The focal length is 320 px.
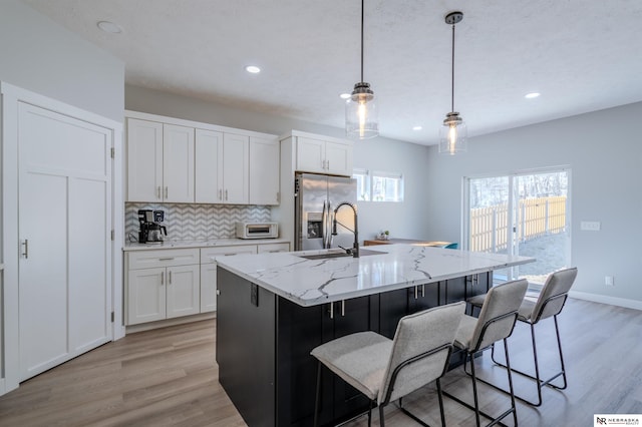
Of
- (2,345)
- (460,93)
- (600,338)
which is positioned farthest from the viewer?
(460,93)

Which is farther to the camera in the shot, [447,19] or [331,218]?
[331,218]

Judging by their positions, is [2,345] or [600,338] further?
[600,338]

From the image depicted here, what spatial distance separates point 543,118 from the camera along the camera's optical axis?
4.79 metres

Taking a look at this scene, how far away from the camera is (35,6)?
228cm

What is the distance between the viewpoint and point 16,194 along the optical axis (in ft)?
7.29

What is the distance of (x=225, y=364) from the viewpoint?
2164mm

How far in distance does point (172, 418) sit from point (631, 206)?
559cm

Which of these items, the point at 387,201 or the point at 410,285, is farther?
the point at 387,201

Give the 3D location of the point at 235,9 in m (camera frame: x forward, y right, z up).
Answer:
(2.27, -0.62, 1.47)

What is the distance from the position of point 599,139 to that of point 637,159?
51 cm

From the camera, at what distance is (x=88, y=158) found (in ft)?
9.15

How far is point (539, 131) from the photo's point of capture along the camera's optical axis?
501 cm

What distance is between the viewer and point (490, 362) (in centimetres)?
259

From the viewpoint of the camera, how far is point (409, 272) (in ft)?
5.73

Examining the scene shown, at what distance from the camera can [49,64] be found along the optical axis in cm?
245

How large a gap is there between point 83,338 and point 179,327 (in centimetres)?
87

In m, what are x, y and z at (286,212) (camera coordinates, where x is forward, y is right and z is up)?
(4.21, -0.46, 0.01)

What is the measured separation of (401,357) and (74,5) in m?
3.08

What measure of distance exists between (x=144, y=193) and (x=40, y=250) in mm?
1178

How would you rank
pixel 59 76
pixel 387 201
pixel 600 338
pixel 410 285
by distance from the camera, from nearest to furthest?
pixel 410 285, pixel 59 76, pixel 600 338, pixel 387 201

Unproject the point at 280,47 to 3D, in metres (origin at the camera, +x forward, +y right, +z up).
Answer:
(2.79, -0.36, 1.47)

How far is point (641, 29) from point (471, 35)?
1.28 m
